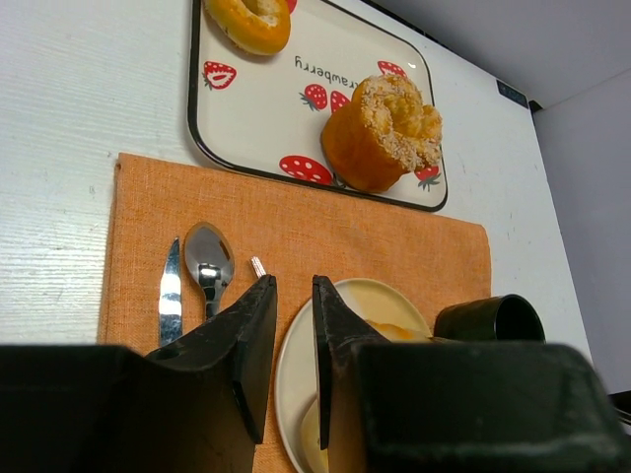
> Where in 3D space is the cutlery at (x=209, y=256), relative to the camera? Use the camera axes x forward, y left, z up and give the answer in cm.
32.4, 8.2, -1.4
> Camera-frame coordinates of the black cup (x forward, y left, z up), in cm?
43.7, -22.6, -8.8
